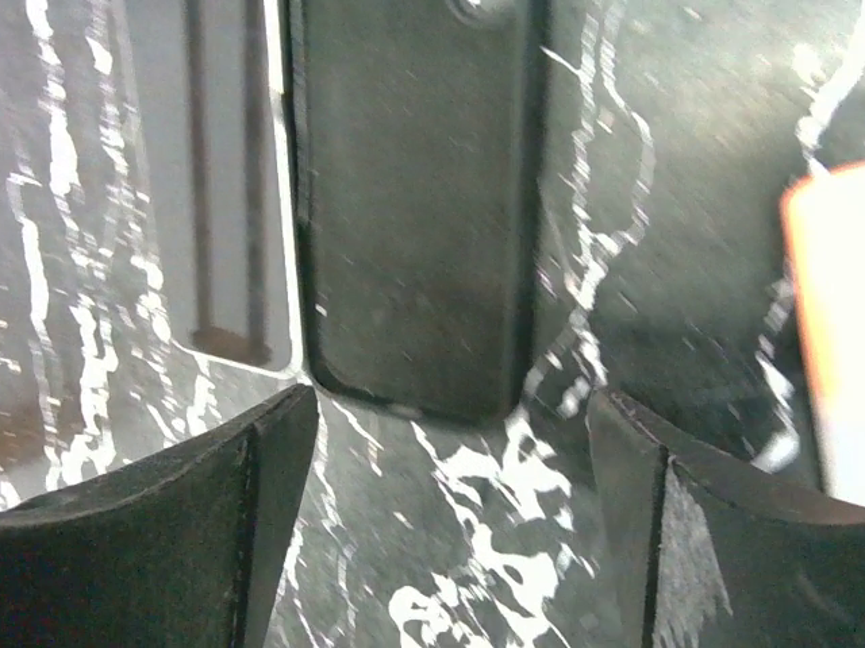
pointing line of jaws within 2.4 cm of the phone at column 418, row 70 no
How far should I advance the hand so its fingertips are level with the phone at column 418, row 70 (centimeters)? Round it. 7 cm
